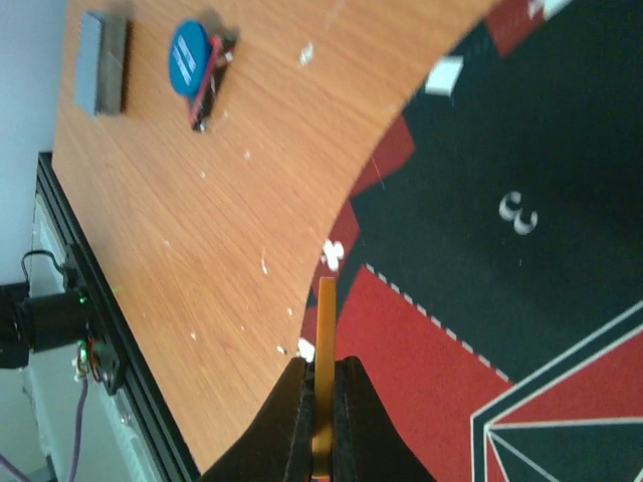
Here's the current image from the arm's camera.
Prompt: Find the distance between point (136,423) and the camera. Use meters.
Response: approximately 0.41m

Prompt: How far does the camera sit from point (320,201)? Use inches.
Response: approximately 8in

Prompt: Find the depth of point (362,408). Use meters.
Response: approximately 0.07m

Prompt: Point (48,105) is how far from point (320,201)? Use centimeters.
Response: approximately 57cm

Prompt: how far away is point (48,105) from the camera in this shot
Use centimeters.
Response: approximately 57cm

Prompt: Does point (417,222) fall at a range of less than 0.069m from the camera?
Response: no

